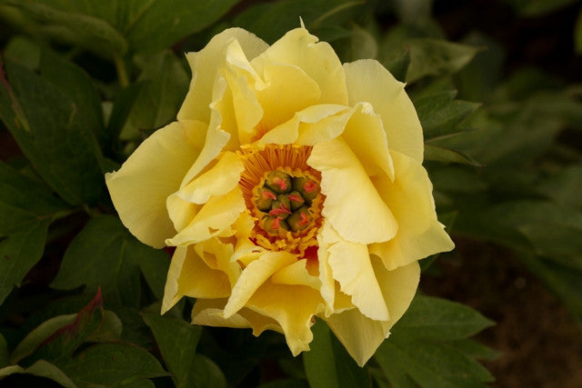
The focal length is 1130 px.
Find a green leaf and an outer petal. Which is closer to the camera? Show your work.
Green leaf: pixel (108, 262), depth ≈ 57.5 cm
Outer petal: pixel (155, 180), depth ≈ 50.2 cm
Comparison: 50.2 < 57.5
Closer: outer petal
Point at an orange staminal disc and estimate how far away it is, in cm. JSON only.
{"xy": [282, 197], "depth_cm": 54.6}
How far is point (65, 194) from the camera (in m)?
0.581
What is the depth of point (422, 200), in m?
0.487
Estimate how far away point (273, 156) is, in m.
0.547
